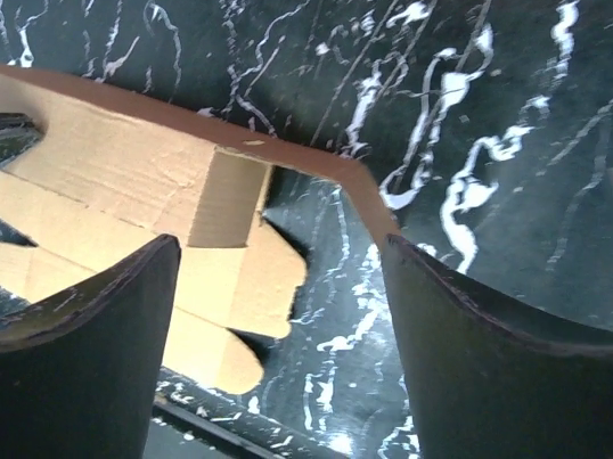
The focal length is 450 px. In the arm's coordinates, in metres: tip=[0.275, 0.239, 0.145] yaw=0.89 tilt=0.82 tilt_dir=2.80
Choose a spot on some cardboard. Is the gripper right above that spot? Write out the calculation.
Cardboard: pixel (127, 169)
Going straight down, the gripper lands at: (357, 198)
Gap right in the image ~ -0.091 m
Gap up in the image ~ 0.022 m
Image right, in the arm's axes = (cos(yaw), sin(yaw)) = (cos(0.89), sin(0.89)) = (0.629, 0.777)
Image up, in the arm's axes = (-sin(yaw), cos(yaw)) = (-0.777, 0.629)
Move = gap right * image right + gap up * image up = -0.091 * (0.629, 0.777) + 0.022 * (-0.777, 0.629) = (-0.074, -0.057) m
Goal = tip + move = (0.275, 0.239) + (-0.074, -0.057) = (0.201, 0.182) m
Distance to move = sqrt((-0.074)**2 + (-0.057)**2) = 0.093 m
Lined up (within 0.02 m)? 0.093 >= 0.02, so no
